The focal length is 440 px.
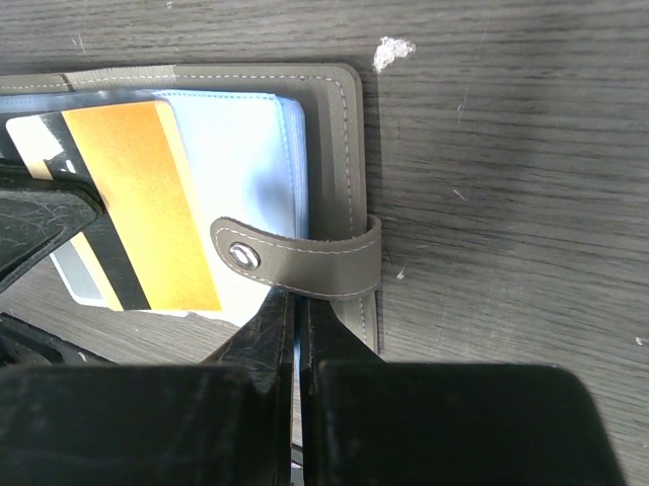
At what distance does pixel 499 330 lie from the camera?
129 mm

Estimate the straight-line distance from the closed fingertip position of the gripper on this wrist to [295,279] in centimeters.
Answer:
2.9

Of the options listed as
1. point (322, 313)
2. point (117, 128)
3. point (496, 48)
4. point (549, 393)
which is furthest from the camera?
point (117, 128)

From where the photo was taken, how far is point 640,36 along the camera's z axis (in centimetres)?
8.0

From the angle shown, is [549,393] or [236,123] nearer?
[549,393]

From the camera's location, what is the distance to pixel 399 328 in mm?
147

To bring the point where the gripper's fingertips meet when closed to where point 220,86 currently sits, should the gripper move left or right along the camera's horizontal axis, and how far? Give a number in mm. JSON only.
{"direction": "left", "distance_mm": 20}

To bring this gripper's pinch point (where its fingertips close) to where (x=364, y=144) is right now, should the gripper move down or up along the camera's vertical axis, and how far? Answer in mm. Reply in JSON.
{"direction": "up", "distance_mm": 43}

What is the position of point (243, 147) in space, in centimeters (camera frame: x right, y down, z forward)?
(-2.3, -2.7, 12.4)

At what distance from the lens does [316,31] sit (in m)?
0.10

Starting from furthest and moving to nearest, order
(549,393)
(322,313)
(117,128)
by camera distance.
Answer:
(117,128), (322,313), (549,393)

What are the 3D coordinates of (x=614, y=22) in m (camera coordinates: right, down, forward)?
(0.052, -0.040, 0.080)

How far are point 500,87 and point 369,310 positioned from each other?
0.08 meters

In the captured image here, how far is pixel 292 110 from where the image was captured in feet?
0.37

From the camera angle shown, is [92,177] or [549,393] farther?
[92,177]

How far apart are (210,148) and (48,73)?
8.1 centimetres

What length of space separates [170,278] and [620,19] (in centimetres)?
15.3

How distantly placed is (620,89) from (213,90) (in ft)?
0.32

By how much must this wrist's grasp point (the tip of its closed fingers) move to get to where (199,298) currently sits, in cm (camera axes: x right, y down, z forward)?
(-4.1, 0.4, 2.1)

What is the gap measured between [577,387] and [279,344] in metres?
0.06

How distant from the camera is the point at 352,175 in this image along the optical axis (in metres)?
0.12

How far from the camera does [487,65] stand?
0.304 feet

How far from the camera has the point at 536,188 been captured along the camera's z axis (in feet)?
0.33

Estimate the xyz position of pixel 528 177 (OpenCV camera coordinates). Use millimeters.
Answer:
(46, -15, 101)

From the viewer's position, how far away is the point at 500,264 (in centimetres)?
11.7

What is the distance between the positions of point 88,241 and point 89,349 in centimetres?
15.9
